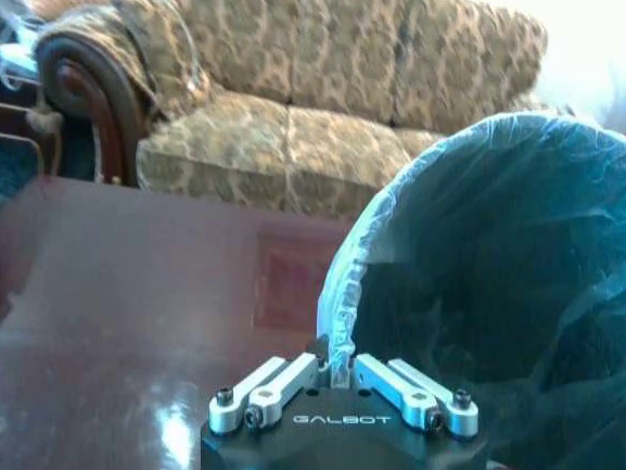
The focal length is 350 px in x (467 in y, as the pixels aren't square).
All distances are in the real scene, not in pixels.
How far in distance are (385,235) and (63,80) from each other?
1329 mm

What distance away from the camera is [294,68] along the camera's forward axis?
5.630 ft

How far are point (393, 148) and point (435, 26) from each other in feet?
1.799

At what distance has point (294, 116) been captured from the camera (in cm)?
162.5

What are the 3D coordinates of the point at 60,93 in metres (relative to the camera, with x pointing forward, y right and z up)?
(1.171, -0.853, 0.357)

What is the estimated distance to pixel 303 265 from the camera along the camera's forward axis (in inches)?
31.02

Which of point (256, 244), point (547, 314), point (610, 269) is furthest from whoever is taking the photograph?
point (256, 244)

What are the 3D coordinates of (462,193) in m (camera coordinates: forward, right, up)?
(0.271, 0.116, 0.024)

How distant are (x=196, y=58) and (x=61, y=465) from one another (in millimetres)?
1382

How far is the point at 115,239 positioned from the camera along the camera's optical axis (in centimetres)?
73.0

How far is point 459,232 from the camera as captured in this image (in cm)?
29.4

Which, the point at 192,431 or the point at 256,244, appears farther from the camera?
the point at 256,244

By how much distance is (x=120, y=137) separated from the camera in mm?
1243

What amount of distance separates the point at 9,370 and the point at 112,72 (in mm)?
916

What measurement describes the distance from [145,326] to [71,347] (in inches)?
4.11

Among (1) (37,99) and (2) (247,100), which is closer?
(1) (37,99)

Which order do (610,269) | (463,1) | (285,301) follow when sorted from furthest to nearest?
1. (463,1)
2. (285,301)
3. (610,269)

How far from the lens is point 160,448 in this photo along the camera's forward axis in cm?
44.7

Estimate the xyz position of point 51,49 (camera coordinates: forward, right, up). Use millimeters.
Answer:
(1122, -846, 450)

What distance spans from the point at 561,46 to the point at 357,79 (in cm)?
134.9

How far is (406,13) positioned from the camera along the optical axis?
1722 millimetres

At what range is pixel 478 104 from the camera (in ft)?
5.960

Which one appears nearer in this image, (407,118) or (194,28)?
(194,28)
